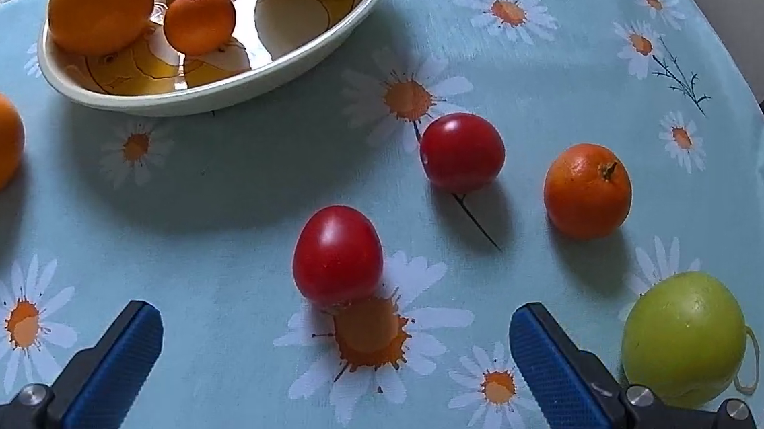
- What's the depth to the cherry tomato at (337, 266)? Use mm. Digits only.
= 126
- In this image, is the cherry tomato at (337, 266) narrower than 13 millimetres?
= No
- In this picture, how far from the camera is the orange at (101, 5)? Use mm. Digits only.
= 161
